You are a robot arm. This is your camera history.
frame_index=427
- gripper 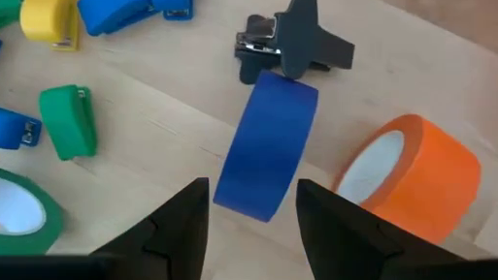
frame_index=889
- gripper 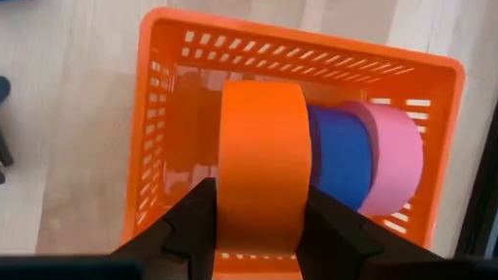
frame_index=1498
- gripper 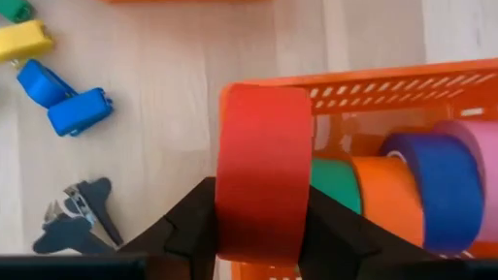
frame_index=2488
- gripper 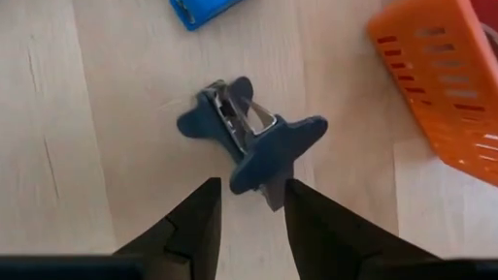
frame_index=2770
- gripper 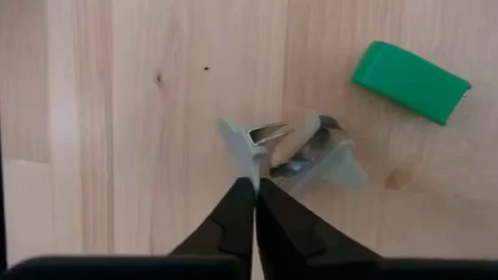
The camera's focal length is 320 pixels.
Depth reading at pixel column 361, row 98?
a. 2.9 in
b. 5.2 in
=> b. 5.2 in
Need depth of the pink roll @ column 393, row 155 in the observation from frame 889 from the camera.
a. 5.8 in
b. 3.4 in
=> a. 5.8 in
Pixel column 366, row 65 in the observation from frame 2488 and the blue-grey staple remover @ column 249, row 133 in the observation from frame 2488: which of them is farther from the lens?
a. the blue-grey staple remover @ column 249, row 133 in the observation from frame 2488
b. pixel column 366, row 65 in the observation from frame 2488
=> b. pixel column 366, row 65 in the observation from frame 2488
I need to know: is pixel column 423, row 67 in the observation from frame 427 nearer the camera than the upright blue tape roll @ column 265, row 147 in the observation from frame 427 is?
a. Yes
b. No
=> b. No
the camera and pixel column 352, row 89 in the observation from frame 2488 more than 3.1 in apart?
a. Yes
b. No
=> a. Yes
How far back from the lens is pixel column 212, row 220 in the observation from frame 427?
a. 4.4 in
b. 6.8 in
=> b. 6.8 in
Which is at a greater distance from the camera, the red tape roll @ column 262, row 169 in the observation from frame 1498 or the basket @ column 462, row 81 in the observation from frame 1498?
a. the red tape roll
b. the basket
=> b. the basket
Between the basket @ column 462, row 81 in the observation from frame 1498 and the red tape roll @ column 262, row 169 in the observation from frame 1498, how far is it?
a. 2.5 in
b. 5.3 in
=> b. 5.3 in
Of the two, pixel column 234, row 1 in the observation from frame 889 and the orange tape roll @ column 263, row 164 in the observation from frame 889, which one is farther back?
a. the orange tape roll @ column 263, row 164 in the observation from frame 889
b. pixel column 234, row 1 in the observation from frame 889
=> b. pixel column 234, row 1 in the observation from frame 889
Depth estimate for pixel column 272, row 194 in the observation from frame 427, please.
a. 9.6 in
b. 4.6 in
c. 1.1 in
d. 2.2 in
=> b. 4.6 in
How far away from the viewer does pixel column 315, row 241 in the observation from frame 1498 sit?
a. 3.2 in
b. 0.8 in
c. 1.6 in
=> a. 3.2 in
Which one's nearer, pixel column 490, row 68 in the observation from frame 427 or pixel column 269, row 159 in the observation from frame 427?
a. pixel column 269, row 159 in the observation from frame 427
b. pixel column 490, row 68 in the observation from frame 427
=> a. pixel column 269, row 159 in the observation from frame 427
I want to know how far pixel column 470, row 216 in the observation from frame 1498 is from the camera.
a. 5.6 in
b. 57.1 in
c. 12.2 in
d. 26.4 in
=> a. 5.6 in
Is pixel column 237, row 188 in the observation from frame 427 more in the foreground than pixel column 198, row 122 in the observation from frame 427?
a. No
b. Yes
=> b. Yes
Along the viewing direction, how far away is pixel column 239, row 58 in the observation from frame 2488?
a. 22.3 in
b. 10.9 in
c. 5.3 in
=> c. 5.3 in
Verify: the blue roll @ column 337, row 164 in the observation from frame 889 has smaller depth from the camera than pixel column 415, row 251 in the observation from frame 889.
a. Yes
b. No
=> b. No
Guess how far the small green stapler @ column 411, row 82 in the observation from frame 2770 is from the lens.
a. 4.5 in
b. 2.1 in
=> a. 4.5 in
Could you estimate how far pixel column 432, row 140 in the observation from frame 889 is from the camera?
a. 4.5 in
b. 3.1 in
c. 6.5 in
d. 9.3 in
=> c. 6.5 in
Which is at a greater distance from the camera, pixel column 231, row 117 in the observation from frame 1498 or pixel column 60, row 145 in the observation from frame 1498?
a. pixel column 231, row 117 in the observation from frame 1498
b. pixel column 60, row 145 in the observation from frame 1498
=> b. pixel column 60, row 145 in the observation from frame 1498
